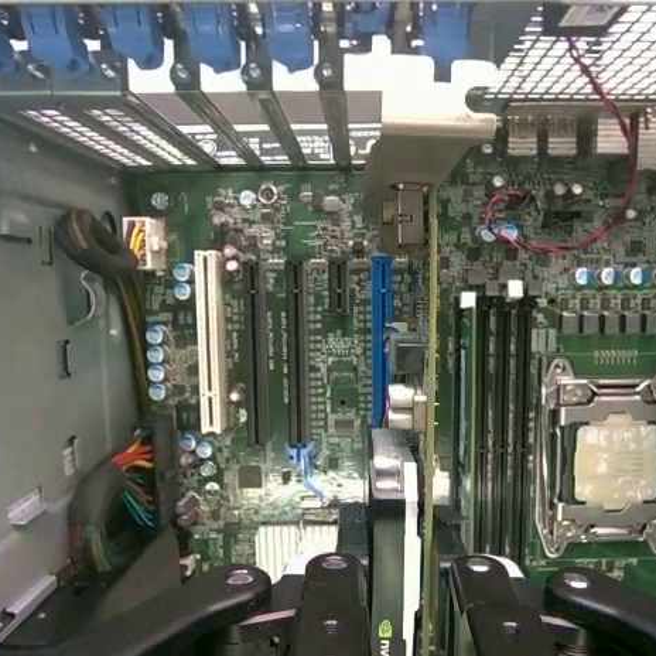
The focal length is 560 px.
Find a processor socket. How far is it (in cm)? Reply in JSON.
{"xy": [615, 461], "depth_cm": 27.4}
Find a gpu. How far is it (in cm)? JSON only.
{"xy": [400, 509], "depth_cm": 12.4}
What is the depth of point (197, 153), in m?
0.233
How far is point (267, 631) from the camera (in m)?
0.093
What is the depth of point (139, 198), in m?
0.265
